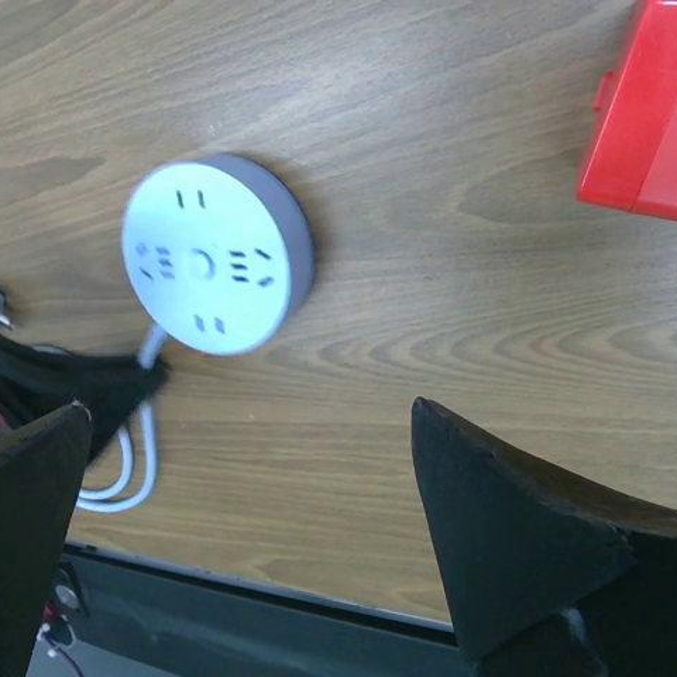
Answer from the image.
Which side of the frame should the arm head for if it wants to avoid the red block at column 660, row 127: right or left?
Left
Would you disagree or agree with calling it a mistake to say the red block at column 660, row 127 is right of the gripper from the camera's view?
Disagree
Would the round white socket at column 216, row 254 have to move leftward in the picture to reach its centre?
No
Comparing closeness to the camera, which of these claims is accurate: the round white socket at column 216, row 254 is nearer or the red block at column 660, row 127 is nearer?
The red block is nearer
